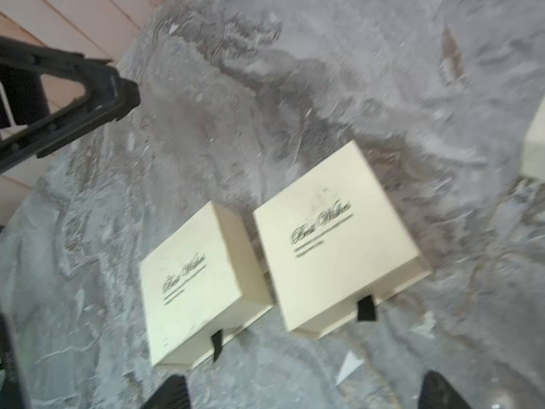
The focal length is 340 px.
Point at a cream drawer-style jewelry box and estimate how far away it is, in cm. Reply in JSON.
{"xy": [341, 249], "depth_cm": 18.8}
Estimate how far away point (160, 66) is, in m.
0.47
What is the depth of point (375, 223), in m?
0.18
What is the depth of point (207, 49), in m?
0.42
